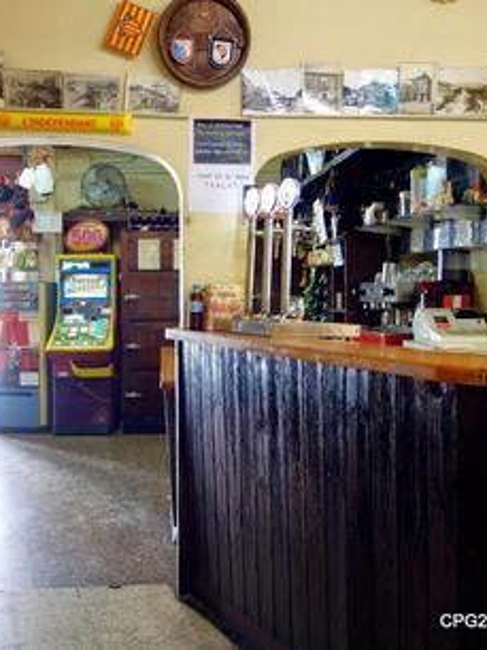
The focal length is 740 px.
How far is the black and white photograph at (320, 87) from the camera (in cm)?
355.7
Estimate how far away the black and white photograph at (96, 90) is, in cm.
344.7
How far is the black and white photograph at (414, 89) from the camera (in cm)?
359.6
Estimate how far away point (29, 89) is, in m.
3.416
